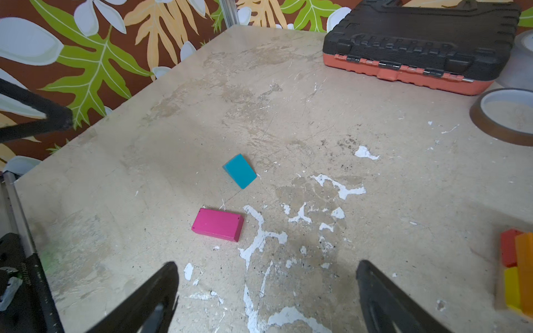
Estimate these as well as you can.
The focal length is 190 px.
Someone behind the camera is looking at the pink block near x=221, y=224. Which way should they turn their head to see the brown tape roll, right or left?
Right
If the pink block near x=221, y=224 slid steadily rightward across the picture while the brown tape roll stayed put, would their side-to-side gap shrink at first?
Yes
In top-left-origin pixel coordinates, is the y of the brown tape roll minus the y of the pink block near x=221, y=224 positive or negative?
Negative
